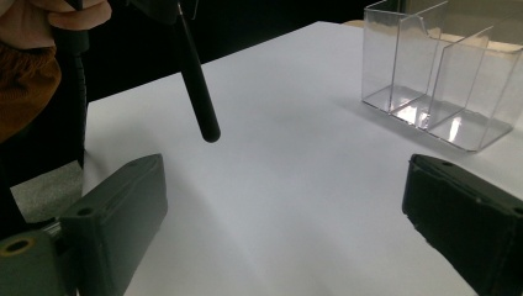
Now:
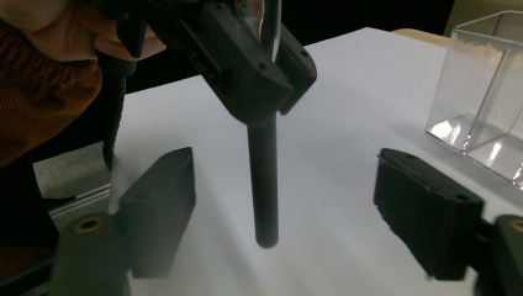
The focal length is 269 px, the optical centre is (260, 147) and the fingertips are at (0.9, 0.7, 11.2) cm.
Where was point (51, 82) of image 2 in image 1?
[13, 68]
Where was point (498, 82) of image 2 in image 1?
[402, 49]
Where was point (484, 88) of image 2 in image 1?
[392, 57]
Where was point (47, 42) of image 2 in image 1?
[6, 29]
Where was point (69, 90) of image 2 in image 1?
[31, 79]
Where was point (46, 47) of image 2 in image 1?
[6, 34]
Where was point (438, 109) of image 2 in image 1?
[368, 80]
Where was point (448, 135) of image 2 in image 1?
[382, 102]
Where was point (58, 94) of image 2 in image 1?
[21, 81]
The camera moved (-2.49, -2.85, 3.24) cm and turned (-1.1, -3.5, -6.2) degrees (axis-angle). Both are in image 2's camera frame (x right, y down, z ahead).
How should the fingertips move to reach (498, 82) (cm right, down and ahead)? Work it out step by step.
Same point in image 1: (402, 49)
Lens distortion: small
Without the rotation = (402, 49) rotated by (1.1, 3.5, 6.2) degrees = (435, 57)
Parallax in x = 435 − 498 = -63 px
Pixels from centre = 435 − 260 = 175 px
Depth = (focal length × move right − pixels from centre × move ahead) ÷ parallax = (269 × (-2.49) − 175 × 3.24) ÷ (-63) = (-669.81 − 567) ÷ (-63) = -1236.81 ÷ (-63) = 19.6 cm
Right of the camera ≈ 17.5 cm
Down from the camera ≈ -4.8 cm
Offset = (right, down, depth) − fingertips = (17.5, -4.8, 19.6) − (0.9, 0.7, 11.2) = (16.6, -5.5, 8.4) cm
Between the fingers? no
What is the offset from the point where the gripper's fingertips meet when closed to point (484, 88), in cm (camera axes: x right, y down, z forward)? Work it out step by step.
Same point in image 1: (392, 57)
Lens distortion: small
Without the rotation = (392, 57) rotated by (1.1, 3.5, 6.2) degrees = (424, 64)
Parallax in x = 424 − 484 = -60 px
Pixels from centre = 424 − 260 = 164 px
Depth = (focal length × move right − pixels from centre × move ahead) ÷ parallax = (269 × (-2.49) − 164 × 3.24) ÷ (-60) = (-669.81 − 531.36) ÷ (-60) = -1201.17 ÷ (-60) = 20.0 cm
Right of the camera = (x − centre x) × depth ÷ focal length = (484 − 260) × 20.0 ÷ 269 = 16.7 cm
Down from the camera = (y − centre y) × depth ÷ focal length = (88 − 147) × 20.0 ÷ 269 = -4.4 cm
Offset = (right, down, depth) − fingertips = (16.7, -4.4, 20.0) − (0.9, 0.7, 11.2) = (15.8, -5.1, 8.8) cm
Between the fingers? no
